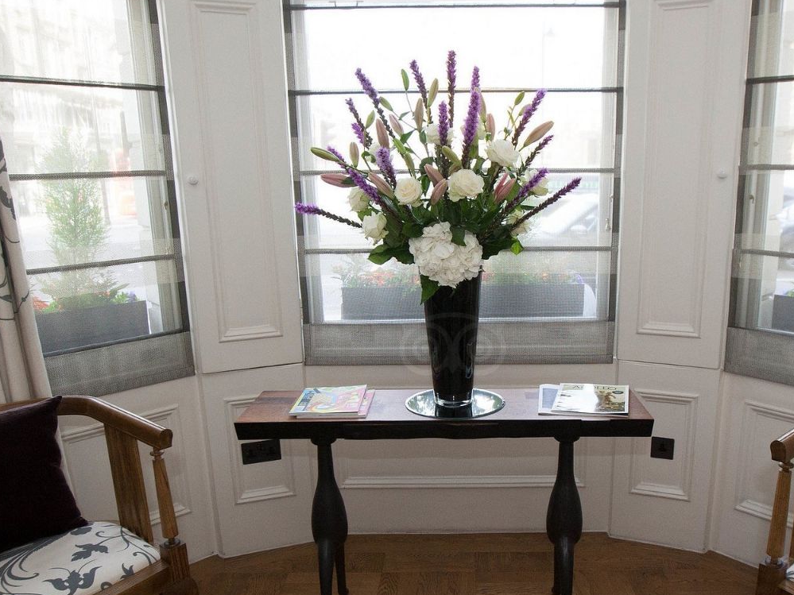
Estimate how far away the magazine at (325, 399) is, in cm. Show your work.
Opposite edges: (294, 402), (370, 399)
True span ≈ 23.7 cm
Apparent span = √((370 − 294)² + (402 − 399)²) = 76 px
Focal length ≈ 710 px
Depth = focal length × true span / apparent span = 710 × 23.7 / 76 = 221.4 cm
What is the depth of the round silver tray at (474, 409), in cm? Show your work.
Opposite edges: (405, 403), (504, 403)
True span ≈ 30.7 cm
Apparent span = 504 − 405 = 99 px
Depth = focal length × true span / apparent span = 710 × 30.7 / 99 = 220.2 cm
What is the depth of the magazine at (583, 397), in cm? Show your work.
Opposite edges: (538, 398), (629, 399)
True span ≈ 28.1 cm
Apparent span = √((629 − 538)² + (399 − 398)²) = 91 px
Depth = focal length × true span / apparent span = 710 × 28.1 / 91 = 219.2 cm
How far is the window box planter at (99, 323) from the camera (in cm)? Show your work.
Opposite edges: (38, 333), (148, 319)
True span ≈ 37.0 cm
Apparent span = √((148 − 38)² + (333 − 319)²) = 111 px
Depth = focal length × true span / apparent span = 710 × 37.0 / 111 = 236.7 cm
